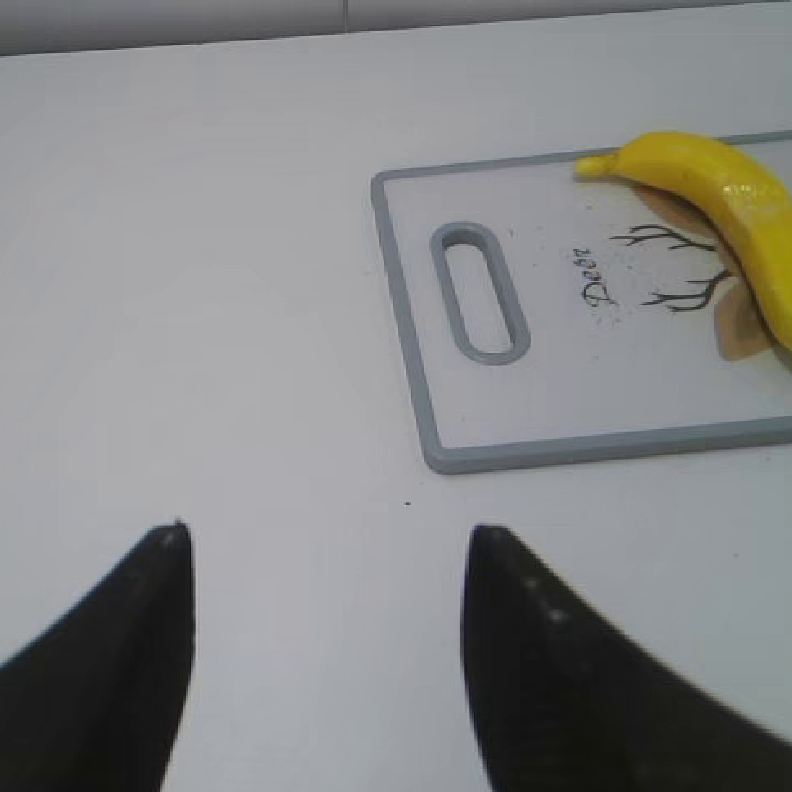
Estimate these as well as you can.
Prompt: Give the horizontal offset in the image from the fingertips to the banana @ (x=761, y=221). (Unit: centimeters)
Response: Estimate: 23.4 centimeters right.

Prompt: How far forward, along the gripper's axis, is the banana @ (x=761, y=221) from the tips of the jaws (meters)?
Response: 0.336 meters in the pointing direction.

